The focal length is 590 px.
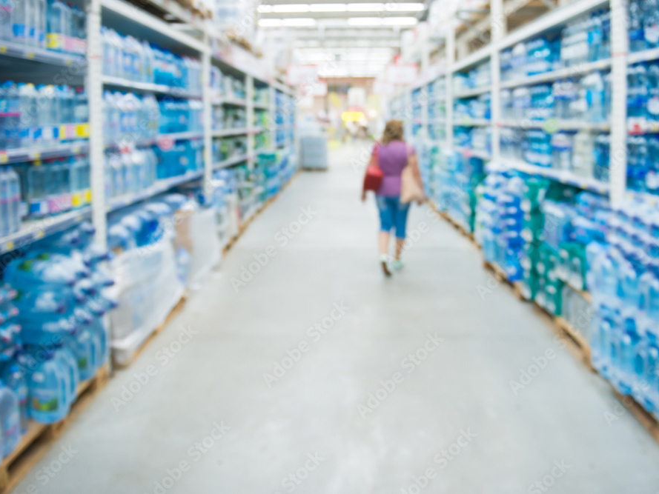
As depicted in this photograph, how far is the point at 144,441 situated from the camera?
9.75ft

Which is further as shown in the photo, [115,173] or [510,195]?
[510,195]

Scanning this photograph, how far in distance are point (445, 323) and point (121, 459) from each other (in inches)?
104

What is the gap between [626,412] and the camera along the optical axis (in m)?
3.17

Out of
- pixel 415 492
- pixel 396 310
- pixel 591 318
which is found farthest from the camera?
pixel 396 310

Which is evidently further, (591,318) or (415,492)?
(591,318)

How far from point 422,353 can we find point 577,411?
3.65 ft

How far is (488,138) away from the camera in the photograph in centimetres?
715

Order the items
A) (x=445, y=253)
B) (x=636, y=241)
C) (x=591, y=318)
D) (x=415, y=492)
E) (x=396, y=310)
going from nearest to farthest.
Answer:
1. (x=415, y=492)
2. (x=636, y=241)
3. (x=591, y=318)
4. (x=396, y=310)
5. (x=445, y=253)

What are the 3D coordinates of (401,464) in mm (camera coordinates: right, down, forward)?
(332, 1001, 2734)

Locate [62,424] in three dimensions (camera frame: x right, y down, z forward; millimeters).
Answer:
(-1353, 902, 3046)

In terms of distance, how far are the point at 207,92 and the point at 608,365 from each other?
4904 millimetres

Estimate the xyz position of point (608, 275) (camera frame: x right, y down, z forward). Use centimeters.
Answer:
(159, 16, 335)

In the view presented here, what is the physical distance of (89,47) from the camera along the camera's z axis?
11.5ft

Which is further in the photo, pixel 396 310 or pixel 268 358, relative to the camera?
pixel 396 310

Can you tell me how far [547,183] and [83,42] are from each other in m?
3.63

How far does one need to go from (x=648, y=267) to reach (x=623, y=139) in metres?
0.99

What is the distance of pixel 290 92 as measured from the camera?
16.8 m

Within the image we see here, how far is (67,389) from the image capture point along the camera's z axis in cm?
303

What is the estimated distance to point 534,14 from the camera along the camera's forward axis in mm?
6909

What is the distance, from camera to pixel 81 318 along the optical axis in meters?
3.12

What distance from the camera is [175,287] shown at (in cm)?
492

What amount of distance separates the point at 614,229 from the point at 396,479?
187cm
